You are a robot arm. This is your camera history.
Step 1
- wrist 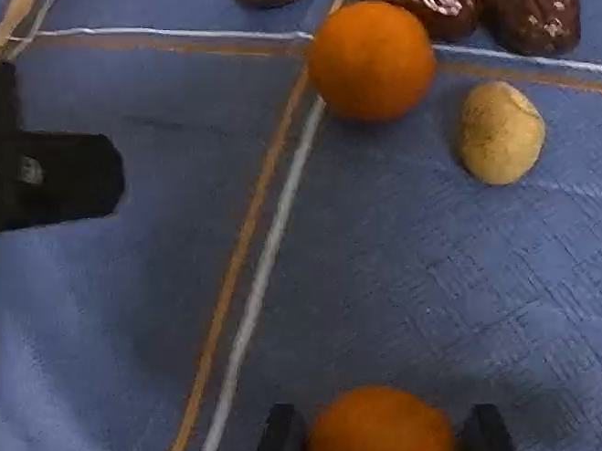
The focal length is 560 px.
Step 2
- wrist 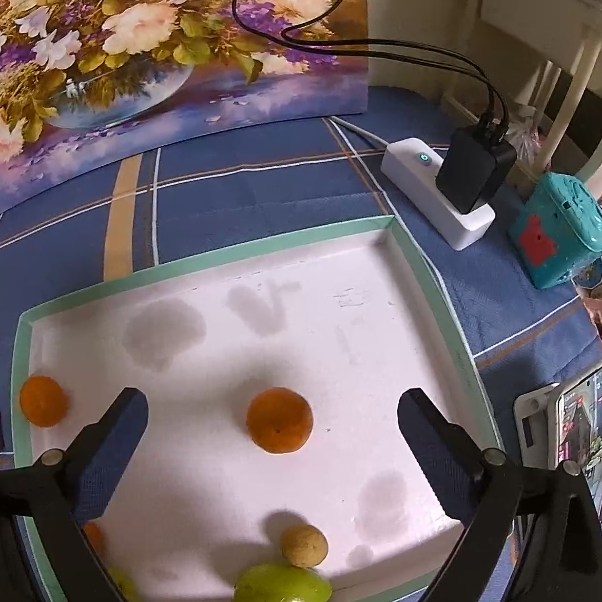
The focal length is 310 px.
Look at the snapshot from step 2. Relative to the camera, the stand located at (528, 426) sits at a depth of 15.8 cm.
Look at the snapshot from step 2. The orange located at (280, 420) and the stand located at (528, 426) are 18.6 cm apart.
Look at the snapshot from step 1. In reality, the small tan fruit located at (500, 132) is 2.3 cm wide.
